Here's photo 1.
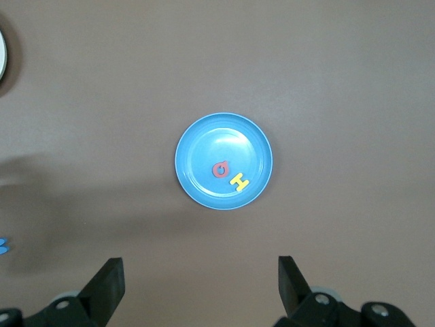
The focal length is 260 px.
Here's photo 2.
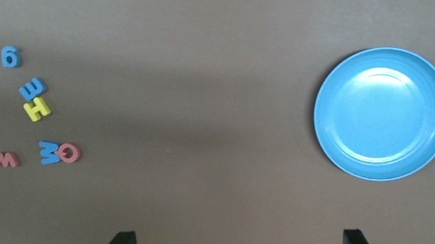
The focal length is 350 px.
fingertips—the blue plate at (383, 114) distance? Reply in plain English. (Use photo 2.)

Distance is 40.9 cm.

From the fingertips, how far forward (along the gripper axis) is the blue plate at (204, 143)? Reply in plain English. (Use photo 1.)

Roughly 39.2 cm.

